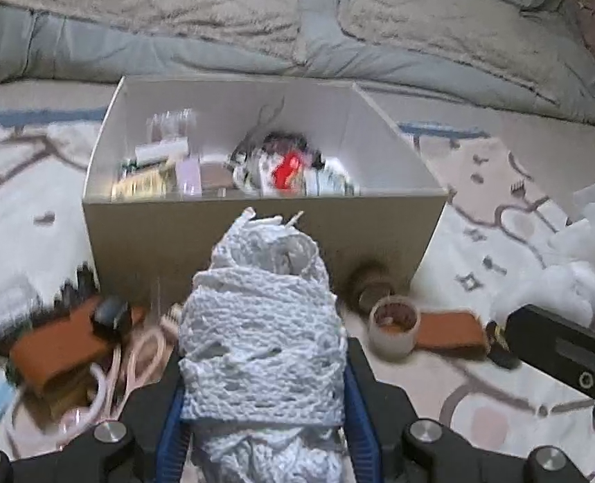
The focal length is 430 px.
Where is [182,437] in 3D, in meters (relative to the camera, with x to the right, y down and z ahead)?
(-0.025, 0.044, 0.085)

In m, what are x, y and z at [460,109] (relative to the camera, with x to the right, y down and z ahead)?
(0.395, -0.315, 0.938)

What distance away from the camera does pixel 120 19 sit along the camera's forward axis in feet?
2.37

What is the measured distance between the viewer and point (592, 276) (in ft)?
0.42

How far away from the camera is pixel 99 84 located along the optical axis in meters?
0.73

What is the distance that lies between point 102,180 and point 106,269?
0.10 metres

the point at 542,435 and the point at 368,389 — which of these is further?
the point at 542,435

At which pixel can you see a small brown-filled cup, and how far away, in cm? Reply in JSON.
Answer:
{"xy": [397, 323], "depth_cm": 37.1}

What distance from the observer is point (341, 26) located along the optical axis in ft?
3.00

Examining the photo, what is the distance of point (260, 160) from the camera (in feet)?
1.54

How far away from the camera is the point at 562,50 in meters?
1.10

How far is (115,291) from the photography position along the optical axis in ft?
1.10

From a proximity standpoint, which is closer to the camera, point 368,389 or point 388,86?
point 368,389

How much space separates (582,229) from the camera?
0.463 feet

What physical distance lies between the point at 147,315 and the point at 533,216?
1.838ft

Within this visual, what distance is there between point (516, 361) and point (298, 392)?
14.36 inches

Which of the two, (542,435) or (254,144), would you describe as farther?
(254,144)

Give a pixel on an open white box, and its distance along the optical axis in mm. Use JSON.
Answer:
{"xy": [152, 233], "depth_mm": 307}

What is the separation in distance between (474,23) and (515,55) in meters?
0.14
